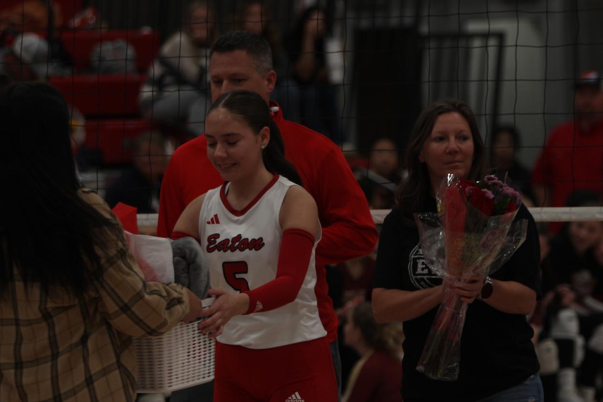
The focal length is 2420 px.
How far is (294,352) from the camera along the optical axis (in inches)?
300

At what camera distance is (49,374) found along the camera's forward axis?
647cm

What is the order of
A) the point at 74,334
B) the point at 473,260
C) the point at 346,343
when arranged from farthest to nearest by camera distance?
the point at 346,343
the point at 473,260
the point at 74,334

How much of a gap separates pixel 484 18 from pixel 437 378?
20784 mm

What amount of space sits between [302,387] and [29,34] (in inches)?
543

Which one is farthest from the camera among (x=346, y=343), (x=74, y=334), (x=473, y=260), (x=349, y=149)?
(x=349, y=149)

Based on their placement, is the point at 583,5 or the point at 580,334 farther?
the point at 583,5

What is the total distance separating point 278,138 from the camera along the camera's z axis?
818cm

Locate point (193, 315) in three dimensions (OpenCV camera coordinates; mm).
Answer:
(-313, 331, 7003)

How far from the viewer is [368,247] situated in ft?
27.6

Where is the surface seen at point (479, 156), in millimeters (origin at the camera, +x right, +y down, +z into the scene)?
(616, -155, 8415)

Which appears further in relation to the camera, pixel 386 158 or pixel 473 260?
pixel 386 158

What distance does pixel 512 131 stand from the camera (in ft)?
68.9

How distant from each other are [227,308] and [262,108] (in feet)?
3.39

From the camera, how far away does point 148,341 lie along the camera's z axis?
710cm

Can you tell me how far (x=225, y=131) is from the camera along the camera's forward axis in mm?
7622

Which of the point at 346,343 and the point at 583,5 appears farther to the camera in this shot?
the point at 583,5

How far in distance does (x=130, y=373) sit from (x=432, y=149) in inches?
75.8

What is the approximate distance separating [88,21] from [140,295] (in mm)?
15908

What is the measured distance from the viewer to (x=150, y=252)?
22.8 ft

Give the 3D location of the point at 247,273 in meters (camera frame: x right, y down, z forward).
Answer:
(-0.17, 0.23, 7.64)

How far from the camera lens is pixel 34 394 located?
21.3 ft

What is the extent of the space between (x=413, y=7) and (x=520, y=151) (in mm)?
3146
